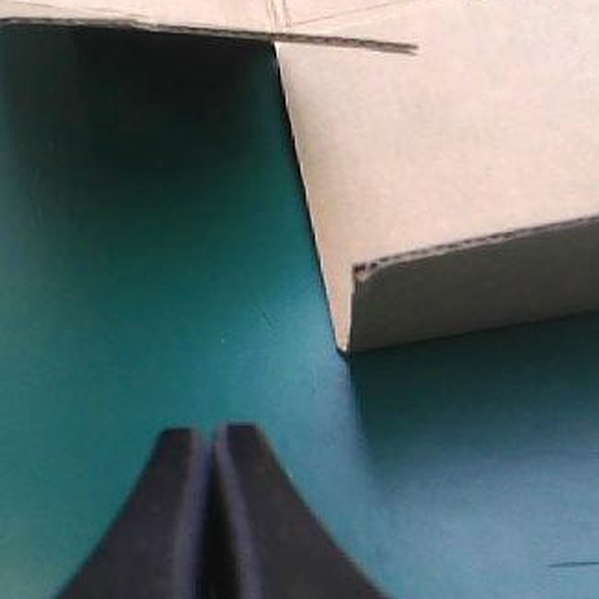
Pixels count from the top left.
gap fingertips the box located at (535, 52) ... 19.4 cm
